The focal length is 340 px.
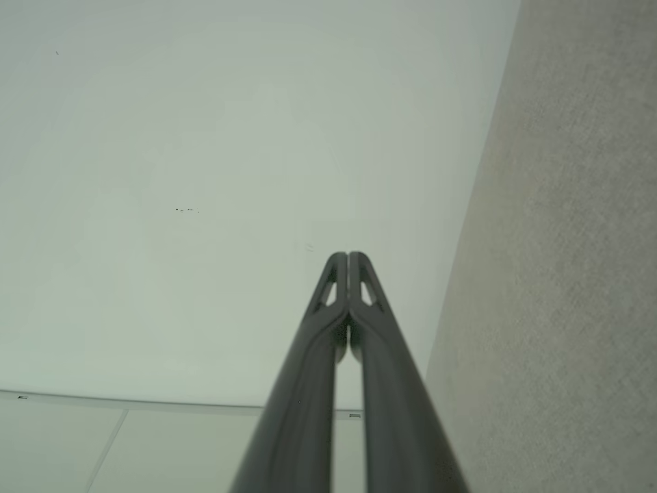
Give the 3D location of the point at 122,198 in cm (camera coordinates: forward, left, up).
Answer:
(65.0, 39.2, 9.3)

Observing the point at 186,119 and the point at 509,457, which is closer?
the point at 509,457

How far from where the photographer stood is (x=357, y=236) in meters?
0.672

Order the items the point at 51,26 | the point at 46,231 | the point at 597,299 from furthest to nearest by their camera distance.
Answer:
1. the point at 46,231
2. the point at 51,26
3. the point at 597,299

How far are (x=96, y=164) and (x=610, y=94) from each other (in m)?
0.730

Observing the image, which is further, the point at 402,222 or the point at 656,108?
the point at 402,222

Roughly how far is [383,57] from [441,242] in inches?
13.99

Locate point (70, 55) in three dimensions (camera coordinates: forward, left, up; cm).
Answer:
(51.5, 39.9, 29.5)

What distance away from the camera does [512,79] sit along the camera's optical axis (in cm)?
27.6

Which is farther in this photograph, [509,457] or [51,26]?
[51,26]

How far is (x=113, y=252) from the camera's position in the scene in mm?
725

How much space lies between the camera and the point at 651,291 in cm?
13.7

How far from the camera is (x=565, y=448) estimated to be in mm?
194

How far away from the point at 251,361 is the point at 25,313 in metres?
0.599

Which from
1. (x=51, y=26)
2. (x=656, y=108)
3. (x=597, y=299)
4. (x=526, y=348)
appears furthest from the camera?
(x=51, y=26)

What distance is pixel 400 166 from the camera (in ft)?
1.904

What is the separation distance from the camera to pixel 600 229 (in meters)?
0.167

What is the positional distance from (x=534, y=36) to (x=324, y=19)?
0.326 metres

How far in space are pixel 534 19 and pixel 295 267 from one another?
0.576 meters

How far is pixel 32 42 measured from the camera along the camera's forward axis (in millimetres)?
507

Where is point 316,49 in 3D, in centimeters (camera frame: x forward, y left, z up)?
(49.0, 1.7, 29.3)

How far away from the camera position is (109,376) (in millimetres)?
992

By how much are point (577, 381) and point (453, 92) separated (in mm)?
452
